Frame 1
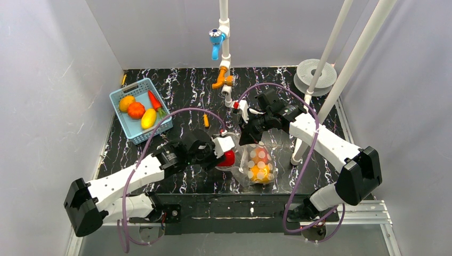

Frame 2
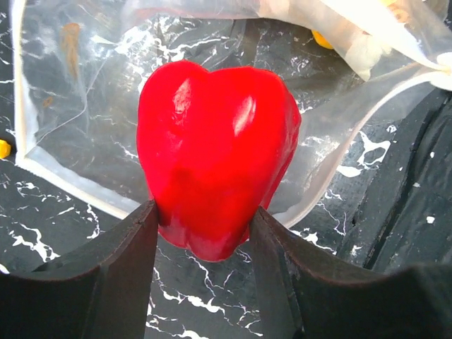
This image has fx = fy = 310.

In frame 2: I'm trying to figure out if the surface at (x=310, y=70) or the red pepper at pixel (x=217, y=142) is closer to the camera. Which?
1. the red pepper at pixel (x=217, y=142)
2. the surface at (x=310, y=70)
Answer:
1
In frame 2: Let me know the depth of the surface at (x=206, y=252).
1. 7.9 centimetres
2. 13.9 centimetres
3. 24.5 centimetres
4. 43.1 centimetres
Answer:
2
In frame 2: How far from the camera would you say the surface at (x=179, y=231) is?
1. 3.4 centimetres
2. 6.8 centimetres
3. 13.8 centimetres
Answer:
3
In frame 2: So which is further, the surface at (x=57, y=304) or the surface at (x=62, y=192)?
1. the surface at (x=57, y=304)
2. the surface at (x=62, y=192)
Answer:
2
